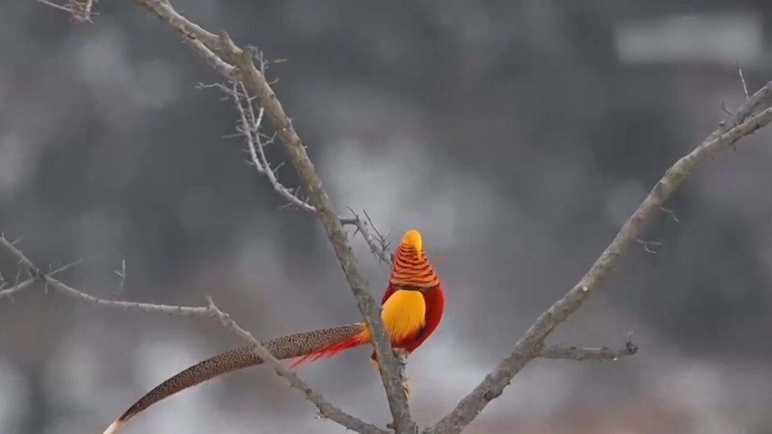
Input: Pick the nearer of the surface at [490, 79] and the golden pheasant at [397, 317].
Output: golden pheasant at [397, 317]
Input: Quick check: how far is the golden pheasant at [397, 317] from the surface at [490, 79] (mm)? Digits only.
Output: 1585
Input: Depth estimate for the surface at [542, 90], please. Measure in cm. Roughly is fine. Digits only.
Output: 415
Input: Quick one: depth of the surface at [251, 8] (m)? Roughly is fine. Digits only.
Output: 4.12
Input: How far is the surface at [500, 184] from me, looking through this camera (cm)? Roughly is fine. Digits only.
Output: 414
